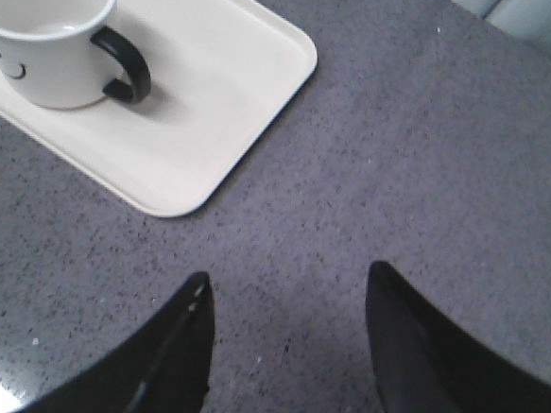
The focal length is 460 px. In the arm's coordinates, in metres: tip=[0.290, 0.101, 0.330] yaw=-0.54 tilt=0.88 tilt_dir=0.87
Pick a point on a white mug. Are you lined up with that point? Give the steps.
White mug: at (53, 43)
Spot straight below the gripper: (236, 384)
Error right in the image ~ -0.125 m
Error up in the image ~ 0.181 m
Image right, in the arm's axes = (cos(yaw), sin(yaw)) = (cos(-0.54), sin(-0.54)) = (0.858, -0.514)
Image up, in the arm's axes = (-sin(yaw), cos(yaw)) = (0.514, 0.858)
Move = error right * image right + error up * image up = -0.125 * (0.858, -0.514) + 0.181 * (0.514, 0.858) = (-0.014, 0.220) m
Goal = tip + move = (0.290, 0.101) + (-0.014, 0.220) = (0.276, 0.321) m
Distance to move = sqrt((-0.014)**2 + 0.220**2) = 0.220 m
Lined up (within 0.02 m)? 0.220 >= 0.02, so no
